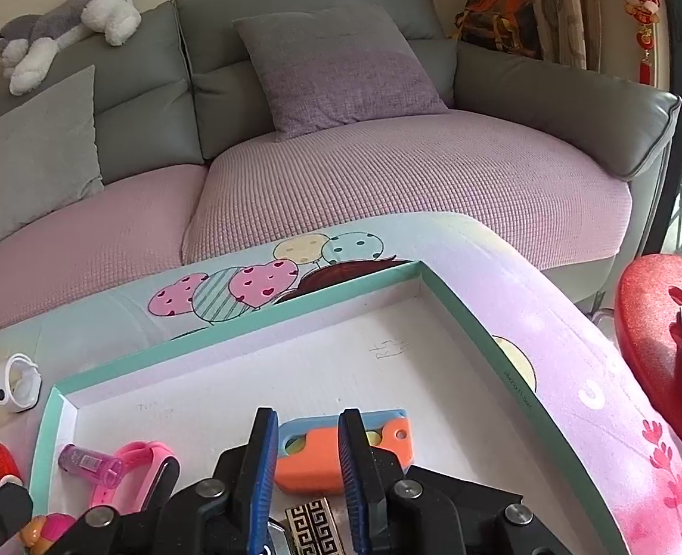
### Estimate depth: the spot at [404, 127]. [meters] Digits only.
0.683

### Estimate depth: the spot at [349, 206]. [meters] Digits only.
0.449

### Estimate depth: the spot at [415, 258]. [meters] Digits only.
0.315

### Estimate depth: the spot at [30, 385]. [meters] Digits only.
0.231

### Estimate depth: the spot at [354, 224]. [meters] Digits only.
0.385

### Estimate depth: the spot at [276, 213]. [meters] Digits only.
0.456

